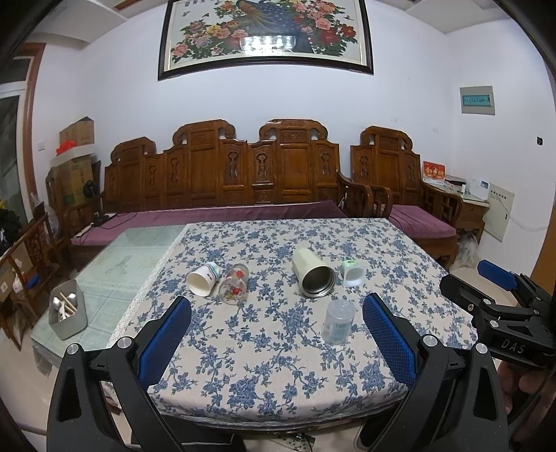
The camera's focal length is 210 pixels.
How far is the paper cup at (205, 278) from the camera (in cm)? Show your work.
True span: about 6.1 cm
Edge pixels: (193, 271), (214, 284)
Span in the image = sqrt((214 - 193)^2 + (284 - 271)^2) = 25 px
Depth = focal length * true span / span in the image = 210 * 6.1 / 25 = 51.2 cm
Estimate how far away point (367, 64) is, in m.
1.231
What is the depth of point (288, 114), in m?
1.447
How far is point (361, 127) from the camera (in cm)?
148.3
